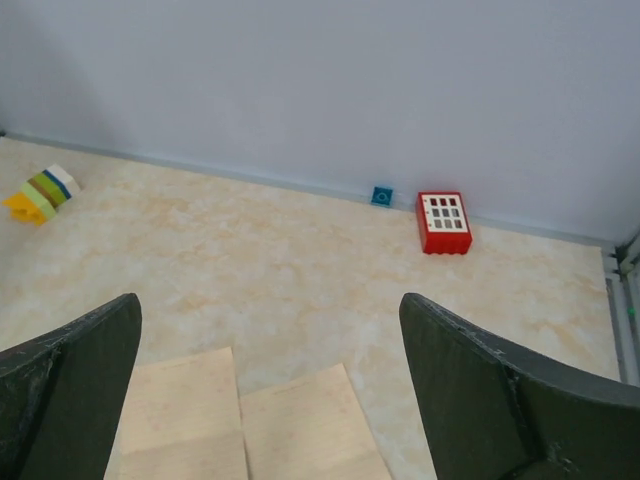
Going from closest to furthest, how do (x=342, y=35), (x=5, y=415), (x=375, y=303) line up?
1. (x=5, y=415)
2. (x=342, y=35)
3. (x=375, y=303)

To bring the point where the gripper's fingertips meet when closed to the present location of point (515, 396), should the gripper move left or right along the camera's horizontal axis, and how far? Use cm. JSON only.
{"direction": "right", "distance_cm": 5.3}

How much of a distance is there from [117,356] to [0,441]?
2.04 inches

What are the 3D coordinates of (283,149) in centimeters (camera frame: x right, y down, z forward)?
(-6.2, -15.0, 71.6)

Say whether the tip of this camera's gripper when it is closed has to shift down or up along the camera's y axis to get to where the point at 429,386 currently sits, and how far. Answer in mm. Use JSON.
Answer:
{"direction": "down", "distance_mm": 20}

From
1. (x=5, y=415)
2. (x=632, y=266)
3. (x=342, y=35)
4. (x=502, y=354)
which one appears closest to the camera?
(x=5, y=415)

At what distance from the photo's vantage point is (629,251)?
2.157 ft

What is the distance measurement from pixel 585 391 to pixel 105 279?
658 millimetres

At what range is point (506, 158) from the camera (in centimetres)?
62.3

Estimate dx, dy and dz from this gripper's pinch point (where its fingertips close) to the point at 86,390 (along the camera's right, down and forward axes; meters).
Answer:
(-0.040, 0.015, -0.047)

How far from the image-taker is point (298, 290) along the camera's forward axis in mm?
612

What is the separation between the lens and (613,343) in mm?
567

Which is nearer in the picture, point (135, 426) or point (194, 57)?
point (135, 426)

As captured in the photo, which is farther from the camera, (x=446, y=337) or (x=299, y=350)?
(x=299, y=350)

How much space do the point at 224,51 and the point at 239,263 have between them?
0.305 meters

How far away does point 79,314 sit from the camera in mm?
582

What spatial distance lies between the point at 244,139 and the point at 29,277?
401 mm

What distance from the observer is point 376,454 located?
0.479 meters

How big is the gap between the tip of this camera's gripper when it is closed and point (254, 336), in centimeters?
43.7

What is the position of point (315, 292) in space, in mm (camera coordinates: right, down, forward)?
(-7, 74, 609)

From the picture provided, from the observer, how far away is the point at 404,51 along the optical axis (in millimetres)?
545

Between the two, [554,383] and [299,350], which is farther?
[299,350]

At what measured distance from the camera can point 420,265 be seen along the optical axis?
641mm

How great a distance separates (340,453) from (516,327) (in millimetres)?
281

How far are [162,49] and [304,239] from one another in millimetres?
356

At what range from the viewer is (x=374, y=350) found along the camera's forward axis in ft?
1.823

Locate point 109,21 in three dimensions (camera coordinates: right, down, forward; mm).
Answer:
(-311, -324, 612)
